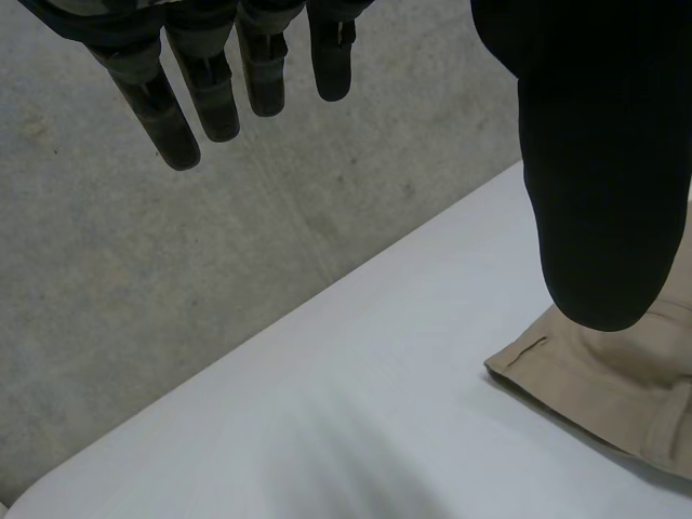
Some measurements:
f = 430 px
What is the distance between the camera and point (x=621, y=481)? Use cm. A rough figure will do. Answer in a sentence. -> The range from the camera to point (x=621, y=481) is 26 centimeters.
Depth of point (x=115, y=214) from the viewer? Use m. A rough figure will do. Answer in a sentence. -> The estimated depth of point (x=115, y=214) from the camera is 0.60 meters.
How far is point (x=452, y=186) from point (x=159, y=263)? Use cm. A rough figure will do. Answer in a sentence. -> The distance separating point (x=452, y=186) and point (x=159, y=263) is roughly 54 centimeters.
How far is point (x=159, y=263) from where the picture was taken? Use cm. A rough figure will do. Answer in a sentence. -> The z-distance from the camera to point (x=159, y=263) is 63 centimeters.
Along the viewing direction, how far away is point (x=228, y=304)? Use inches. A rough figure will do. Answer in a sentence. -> The estimated depth of point (x=228, y=304) from the camera is 27 inches.
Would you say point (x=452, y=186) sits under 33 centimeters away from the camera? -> No.
